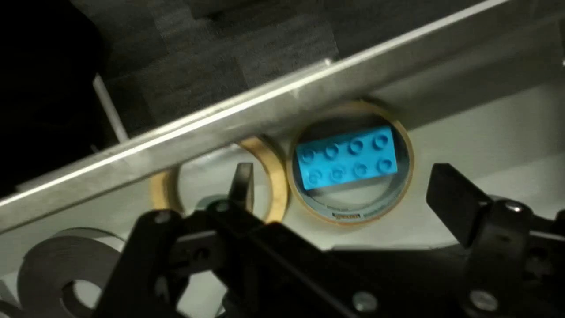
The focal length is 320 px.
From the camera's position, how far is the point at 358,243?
0.248 metres

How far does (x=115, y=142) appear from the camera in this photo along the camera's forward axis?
1092 millimetres

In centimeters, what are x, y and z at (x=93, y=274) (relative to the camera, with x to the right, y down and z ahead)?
(-15.4, 9.2, 26.2)

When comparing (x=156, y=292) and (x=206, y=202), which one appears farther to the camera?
(x=206, y=202)

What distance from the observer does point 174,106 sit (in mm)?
1088

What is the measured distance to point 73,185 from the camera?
0.626 ft

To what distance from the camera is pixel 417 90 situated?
0.219 metres

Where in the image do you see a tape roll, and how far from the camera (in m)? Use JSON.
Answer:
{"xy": [371, 211], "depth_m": 0.229}

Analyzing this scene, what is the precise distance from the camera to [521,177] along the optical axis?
227 mm

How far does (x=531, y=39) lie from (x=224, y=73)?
0.941m

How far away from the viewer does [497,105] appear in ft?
0.711

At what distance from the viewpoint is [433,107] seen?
22.0 cm

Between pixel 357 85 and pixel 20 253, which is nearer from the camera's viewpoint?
pixel 357 85

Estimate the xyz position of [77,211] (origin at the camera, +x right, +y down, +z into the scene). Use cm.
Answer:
(-16.4, 4.1, 25.8)

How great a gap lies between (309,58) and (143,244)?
3.286 feet

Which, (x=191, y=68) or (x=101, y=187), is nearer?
(x=101, y=187)

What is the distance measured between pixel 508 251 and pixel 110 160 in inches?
7.49

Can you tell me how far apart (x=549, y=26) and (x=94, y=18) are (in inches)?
47.41
